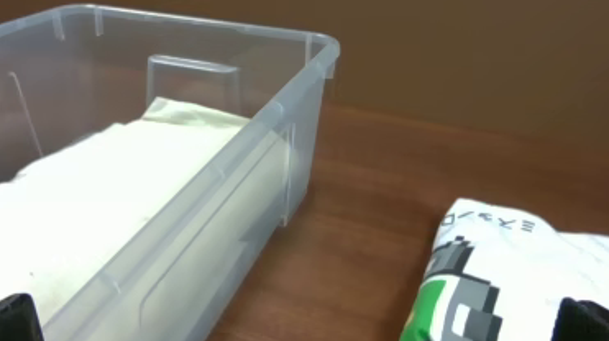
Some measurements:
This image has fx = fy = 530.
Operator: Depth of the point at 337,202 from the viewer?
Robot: 18.4 in.
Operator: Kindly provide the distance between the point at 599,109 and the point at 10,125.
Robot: 22.5 in.
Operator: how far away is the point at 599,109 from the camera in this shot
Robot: 21.9 in.
